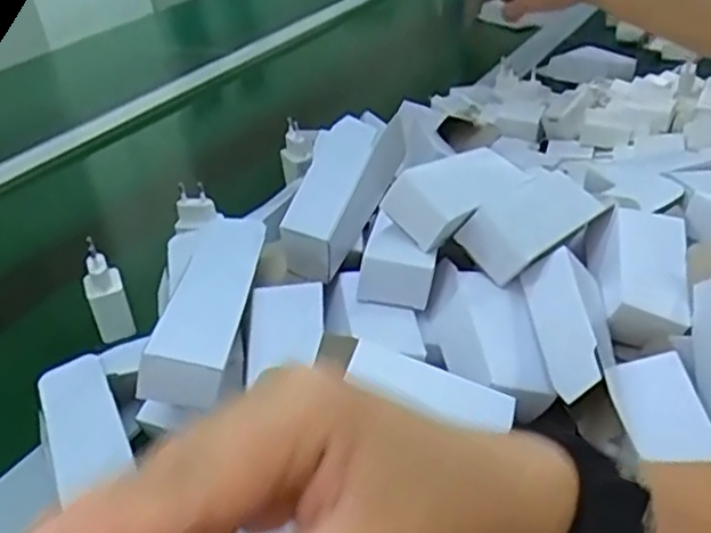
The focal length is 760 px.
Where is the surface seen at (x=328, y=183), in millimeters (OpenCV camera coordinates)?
(-19, -60, 551)

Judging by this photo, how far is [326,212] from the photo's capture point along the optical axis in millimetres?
553

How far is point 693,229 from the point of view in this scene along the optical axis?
0.506 meters

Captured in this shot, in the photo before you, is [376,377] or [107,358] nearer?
[376,377]

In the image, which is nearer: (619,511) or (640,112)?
(619,511)

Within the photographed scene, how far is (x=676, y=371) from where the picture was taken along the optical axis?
1.370 feet

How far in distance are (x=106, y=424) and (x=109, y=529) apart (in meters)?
0.311

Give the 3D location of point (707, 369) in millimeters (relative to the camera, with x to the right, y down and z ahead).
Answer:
(202, 59, 435)

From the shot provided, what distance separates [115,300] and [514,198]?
315mm

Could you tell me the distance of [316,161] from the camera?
0.557 metres

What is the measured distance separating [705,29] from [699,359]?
1.098 ft

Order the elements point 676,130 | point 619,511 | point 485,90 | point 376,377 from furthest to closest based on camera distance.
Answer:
1. point 485,90
2. point 676,130
3. point 376,377
4. point 619,511

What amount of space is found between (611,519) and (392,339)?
0.225 m

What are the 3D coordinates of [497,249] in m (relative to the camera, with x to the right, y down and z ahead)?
(0.084, -0.010, 0.450)

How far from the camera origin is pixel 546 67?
3.345ft

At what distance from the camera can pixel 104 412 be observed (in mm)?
462

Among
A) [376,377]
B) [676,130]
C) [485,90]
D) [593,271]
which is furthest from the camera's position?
[485,90]

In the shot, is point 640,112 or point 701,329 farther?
point 640,112

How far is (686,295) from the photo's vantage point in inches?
17.32

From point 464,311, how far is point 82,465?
0.781 feet

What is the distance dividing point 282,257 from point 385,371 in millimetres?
127

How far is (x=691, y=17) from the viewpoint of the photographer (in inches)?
24.70

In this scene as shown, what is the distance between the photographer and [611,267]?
453 mm
